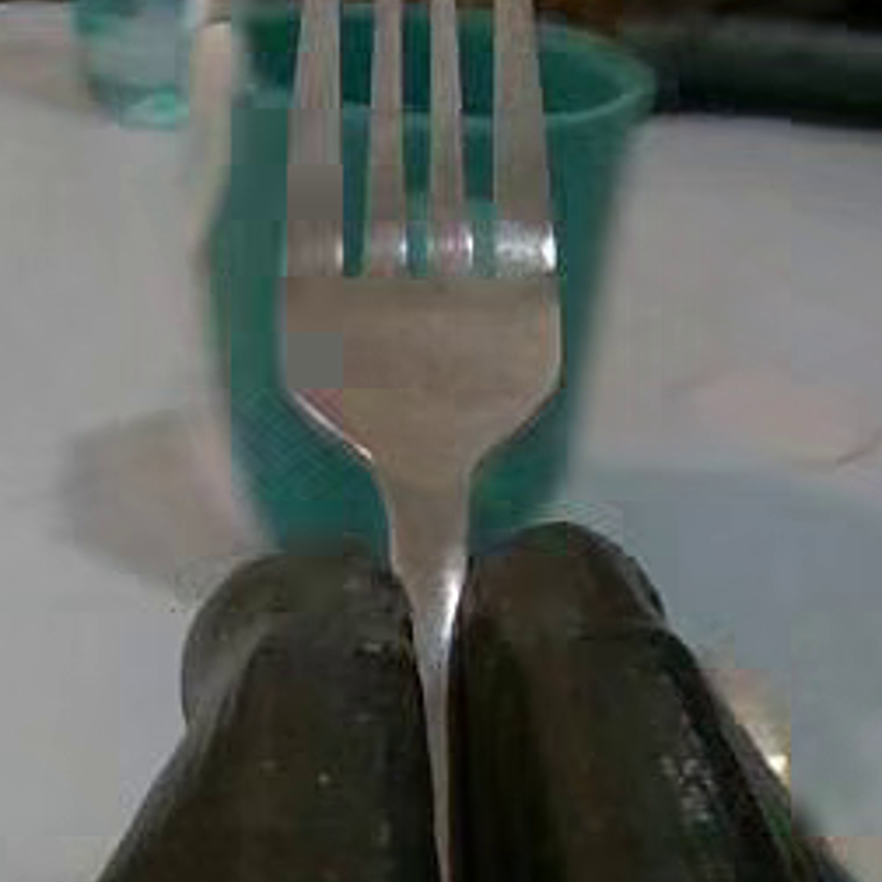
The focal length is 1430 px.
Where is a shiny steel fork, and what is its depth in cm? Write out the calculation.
Position in the image: (425, 362)
Opposite edges: (288, 376), (558, 376)
Size in the image = 558 - 288 = 270 px
Real size ≈ 2.3 cm
Depth = focal length × real size / size in the image = 1430 × 2.3 / 270 = 12.2 cm
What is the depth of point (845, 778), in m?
0.23
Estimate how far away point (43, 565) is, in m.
0.27
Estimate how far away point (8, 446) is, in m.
0.30
